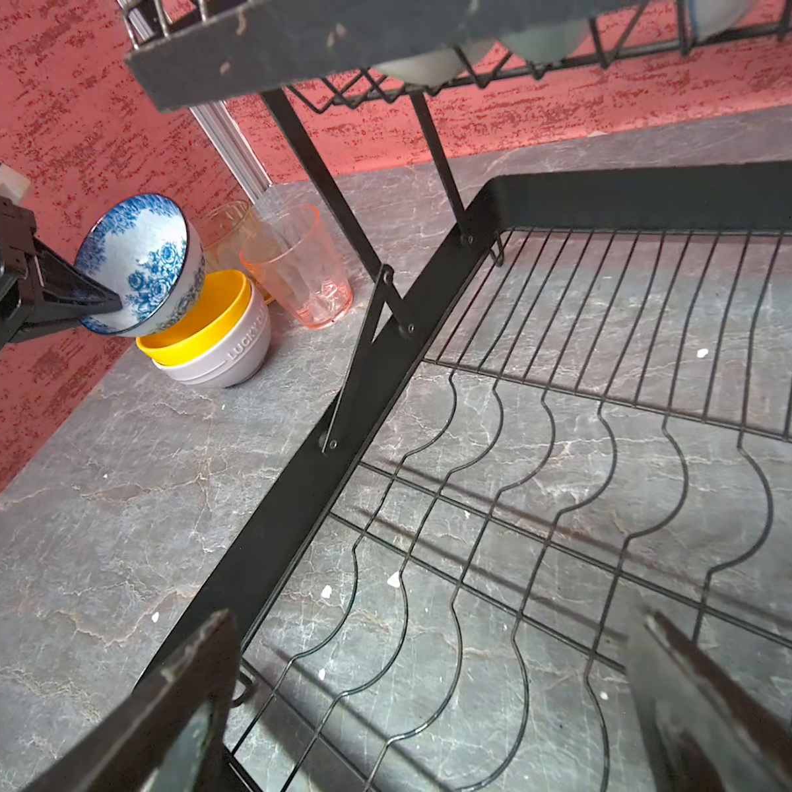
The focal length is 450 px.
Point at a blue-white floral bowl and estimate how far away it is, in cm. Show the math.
Location: (142, 257)
Opposite edges: (132, 197), (148, 334)
Size in the image = sqrt((148 - 132)^2 + (334 - 197)^2) = 138 px
Real size ≈ 11.5 cm
Distance = focal length * real size / size in the image = 450 * 11.5 / 138 = 37.5 cm
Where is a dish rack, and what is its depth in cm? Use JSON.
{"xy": [657, 408], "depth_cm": 27.2}
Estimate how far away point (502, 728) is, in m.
0.214
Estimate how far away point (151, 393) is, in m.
0.510
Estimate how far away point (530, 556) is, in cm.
25.2
